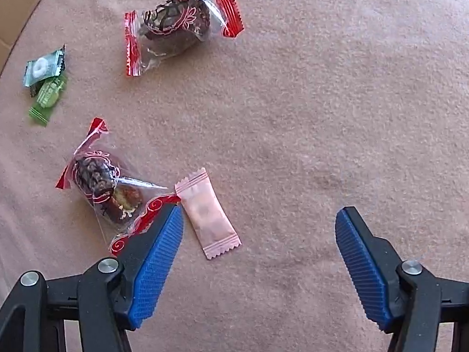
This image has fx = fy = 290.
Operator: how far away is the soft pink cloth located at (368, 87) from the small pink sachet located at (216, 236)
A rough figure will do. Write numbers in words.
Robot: five inches
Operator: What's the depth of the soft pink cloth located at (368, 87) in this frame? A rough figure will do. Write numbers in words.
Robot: six inches
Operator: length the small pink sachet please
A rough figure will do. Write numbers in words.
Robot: two inches
